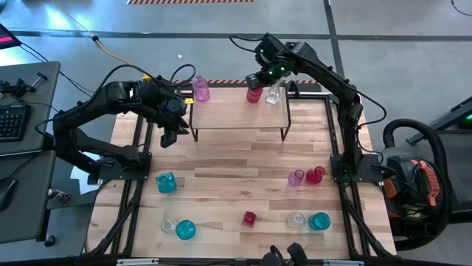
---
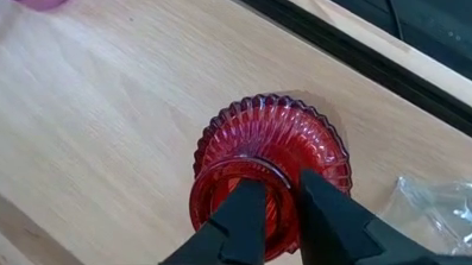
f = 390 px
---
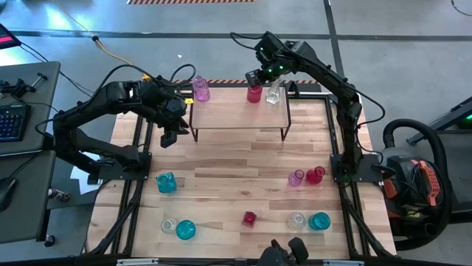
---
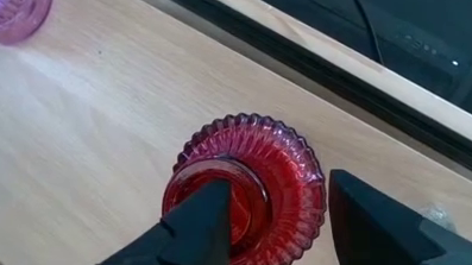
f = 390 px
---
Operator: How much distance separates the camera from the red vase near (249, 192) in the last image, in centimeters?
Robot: Approximately 10 cm.
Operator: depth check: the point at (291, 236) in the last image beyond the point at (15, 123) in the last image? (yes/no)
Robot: No.
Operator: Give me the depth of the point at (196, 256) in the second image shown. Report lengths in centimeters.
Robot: Depth: 6 cm.
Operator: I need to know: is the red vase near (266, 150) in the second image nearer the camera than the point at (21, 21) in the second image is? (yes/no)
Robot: Yes.
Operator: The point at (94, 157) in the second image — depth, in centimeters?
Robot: 26 cm from the camera.
